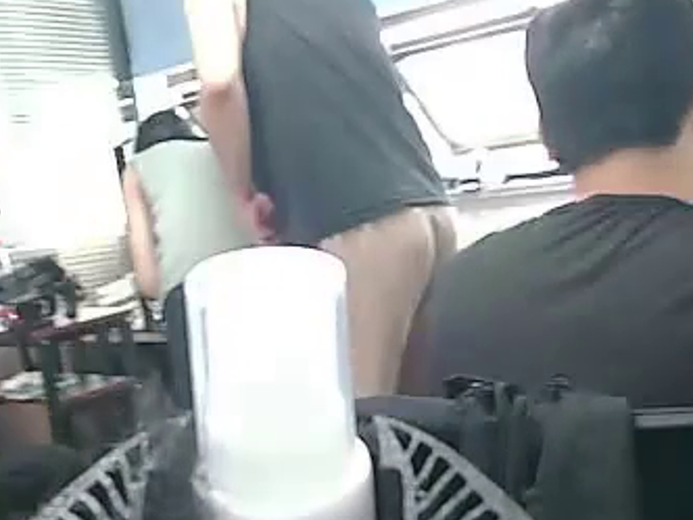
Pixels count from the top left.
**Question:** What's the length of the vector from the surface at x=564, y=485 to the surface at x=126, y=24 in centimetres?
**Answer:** roughly 304.2cm

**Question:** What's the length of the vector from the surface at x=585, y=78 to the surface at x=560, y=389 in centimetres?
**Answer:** roughly 31.4cm

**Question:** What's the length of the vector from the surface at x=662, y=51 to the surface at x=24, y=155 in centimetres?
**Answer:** roughly 271.7cm

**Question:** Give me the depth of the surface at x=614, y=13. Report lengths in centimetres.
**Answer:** roughly 88.1cm

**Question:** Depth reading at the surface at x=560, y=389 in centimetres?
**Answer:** roughly 73.2cm

